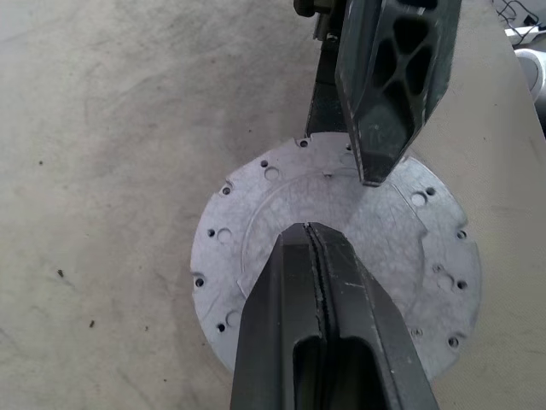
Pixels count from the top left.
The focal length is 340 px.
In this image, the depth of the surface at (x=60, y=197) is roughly 15.2 centimeters.
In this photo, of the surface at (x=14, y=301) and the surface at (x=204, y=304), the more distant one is the surface at (x=14, y=301).
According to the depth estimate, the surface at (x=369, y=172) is 10.3 centimeters from the camera.
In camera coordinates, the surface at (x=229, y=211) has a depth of 10.9 centimeters.
